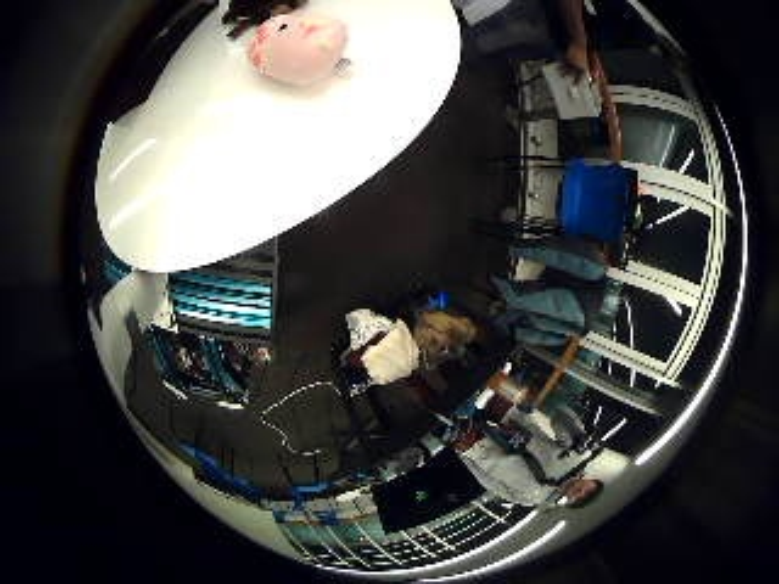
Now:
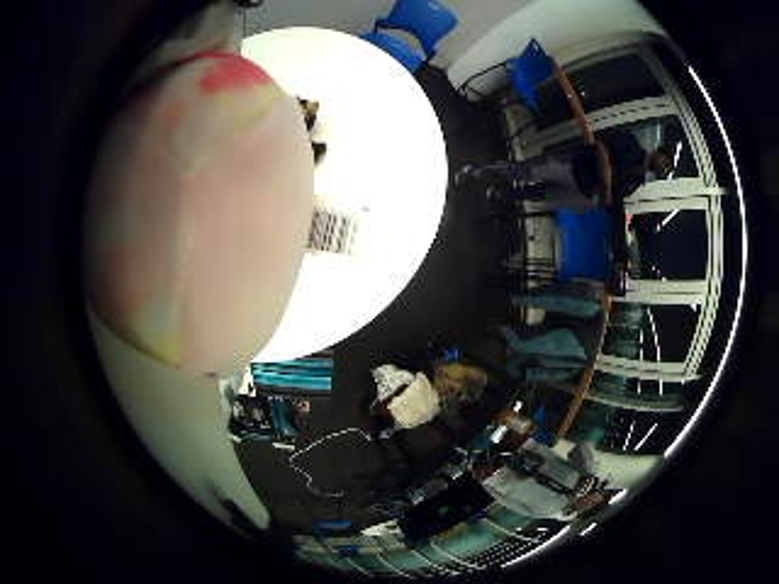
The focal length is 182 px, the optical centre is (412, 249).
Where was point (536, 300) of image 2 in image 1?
[538, 252]
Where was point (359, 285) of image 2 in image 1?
[308, 146]
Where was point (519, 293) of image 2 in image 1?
[518, 243]
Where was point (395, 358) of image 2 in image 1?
[373, 302]
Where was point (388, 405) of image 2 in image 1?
[362, 355]
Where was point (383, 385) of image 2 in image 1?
[357, 332]
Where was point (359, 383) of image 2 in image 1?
[331, 329]
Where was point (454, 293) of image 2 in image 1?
[444, 235]
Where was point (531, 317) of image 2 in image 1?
[523, 274]
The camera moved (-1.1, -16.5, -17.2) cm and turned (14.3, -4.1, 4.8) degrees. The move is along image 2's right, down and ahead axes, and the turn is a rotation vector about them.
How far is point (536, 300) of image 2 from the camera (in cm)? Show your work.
Same point in image 1: (538, 252)
Lens distortion: too large to triangulate
Depth by eye ≈ 106.5 cm
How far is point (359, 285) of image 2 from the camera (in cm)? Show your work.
Same point in image 1: (308, 146)
Lens distortion: too large to triangulate
Depth by eye ≈ 42.6 cm
